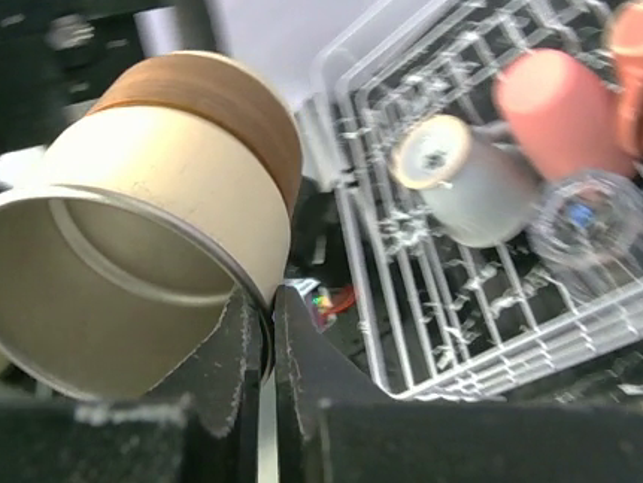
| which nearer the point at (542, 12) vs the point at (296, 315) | the point at (296, 315) |
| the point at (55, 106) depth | 0.272 m |
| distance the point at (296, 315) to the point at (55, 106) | 0.215 m |
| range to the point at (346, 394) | 0.079 m |
